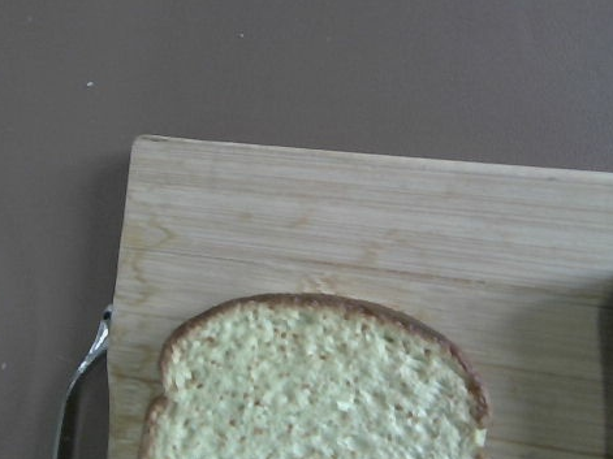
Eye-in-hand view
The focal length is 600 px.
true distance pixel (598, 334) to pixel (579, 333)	0.2 inches.
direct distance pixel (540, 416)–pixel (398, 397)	1.8 inches.
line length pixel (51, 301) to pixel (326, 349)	4.7 inches.
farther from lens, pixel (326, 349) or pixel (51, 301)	Pixel (51, 301).
